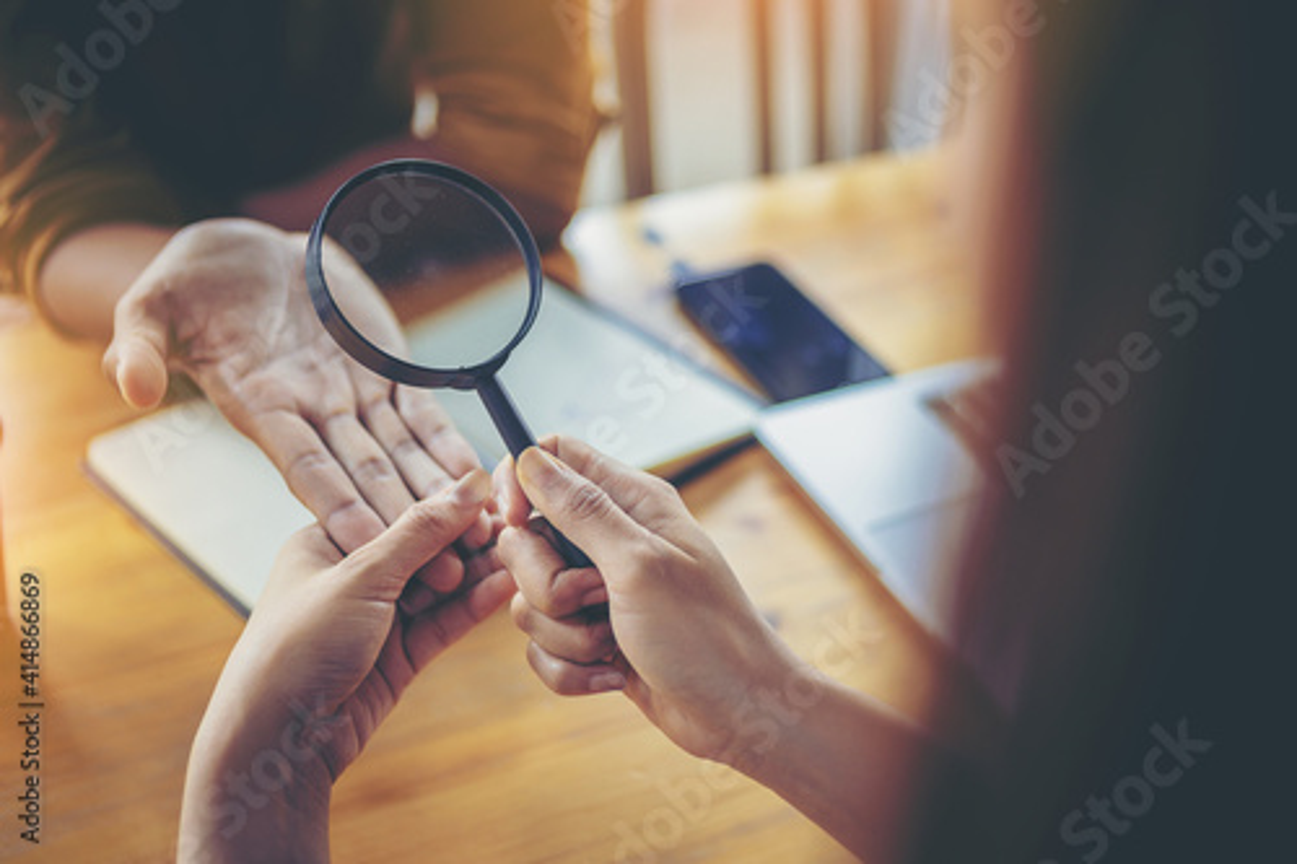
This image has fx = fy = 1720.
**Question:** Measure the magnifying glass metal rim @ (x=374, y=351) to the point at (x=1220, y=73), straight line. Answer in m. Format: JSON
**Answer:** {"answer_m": 0.296}

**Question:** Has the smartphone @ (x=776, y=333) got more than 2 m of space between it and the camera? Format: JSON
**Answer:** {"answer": false}

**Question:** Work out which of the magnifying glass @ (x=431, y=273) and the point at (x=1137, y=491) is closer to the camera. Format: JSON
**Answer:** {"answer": "point at (x=1137, y=491)"}

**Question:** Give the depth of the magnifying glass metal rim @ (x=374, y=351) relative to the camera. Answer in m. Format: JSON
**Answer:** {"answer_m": 0.613}

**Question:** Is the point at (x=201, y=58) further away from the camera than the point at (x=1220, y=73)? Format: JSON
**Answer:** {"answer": true}

